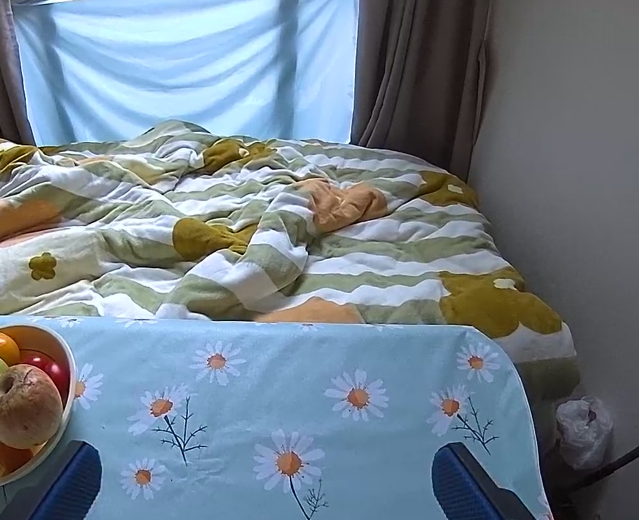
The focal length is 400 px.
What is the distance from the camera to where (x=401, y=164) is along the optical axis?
1.243 meters

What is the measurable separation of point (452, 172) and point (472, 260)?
70.8 cm

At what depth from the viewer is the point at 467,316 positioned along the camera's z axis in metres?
0.631

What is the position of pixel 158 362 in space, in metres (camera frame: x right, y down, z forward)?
(-0.165, 0.103, 0.373)

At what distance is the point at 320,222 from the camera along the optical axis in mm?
902

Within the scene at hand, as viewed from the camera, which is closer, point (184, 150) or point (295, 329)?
point (295, 329)

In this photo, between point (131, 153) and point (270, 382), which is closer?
point (270, 382)

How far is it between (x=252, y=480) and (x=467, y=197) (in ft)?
3.382

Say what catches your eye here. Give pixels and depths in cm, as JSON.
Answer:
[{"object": "large brownish apple", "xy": [24, 408], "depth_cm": 21.9}, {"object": "cream bowl", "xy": [66, 404], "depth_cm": 28.2}, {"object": "rumpled flowered duvet", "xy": [198, 230], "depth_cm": 78.9}, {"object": "light blue daisy cloth", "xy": [295, 410], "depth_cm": 35.0}]

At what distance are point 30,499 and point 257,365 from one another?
331 millimetres

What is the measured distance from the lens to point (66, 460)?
79mm

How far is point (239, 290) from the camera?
64.3 centimetres

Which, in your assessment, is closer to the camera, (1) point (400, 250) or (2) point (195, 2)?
(1) point (400, 250)

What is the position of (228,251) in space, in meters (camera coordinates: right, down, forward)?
(-0.166, -0.017, 0.718)

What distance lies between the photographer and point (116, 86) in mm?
1310

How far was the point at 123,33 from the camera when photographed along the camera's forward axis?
1.194 meters

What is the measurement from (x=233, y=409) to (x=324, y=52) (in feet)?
4.568

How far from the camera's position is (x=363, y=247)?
35.08 inches
